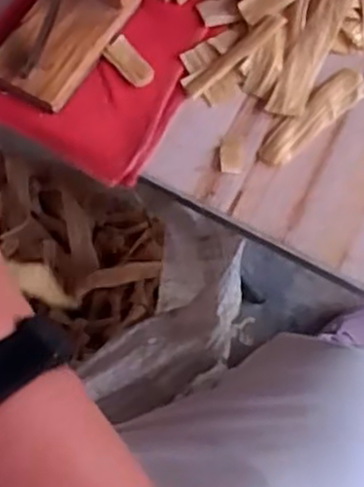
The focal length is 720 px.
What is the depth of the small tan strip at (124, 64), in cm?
49.9
